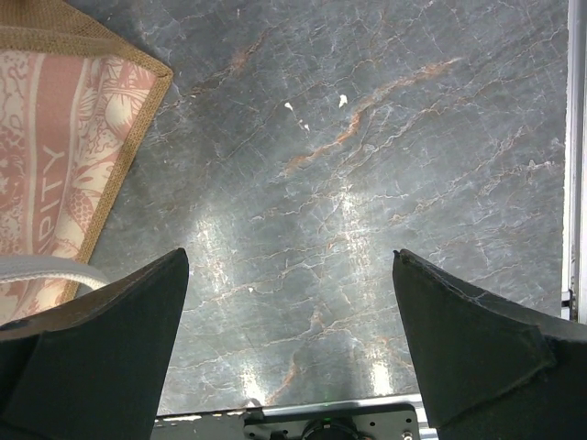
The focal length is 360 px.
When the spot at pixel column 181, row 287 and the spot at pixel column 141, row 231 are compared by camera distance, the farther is the spot at pixel column 141, row 231.
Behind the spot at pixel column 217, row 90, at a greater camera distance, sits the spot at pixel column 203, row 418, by 4 in.
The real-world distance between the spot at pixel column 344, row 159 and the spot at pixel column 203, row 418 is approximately 14 in.
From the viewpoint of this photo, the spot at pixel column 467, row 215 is 13 in away.
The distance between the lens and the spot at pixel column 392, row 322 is 15 in.
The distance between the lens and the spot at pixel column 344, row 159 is 13 in.
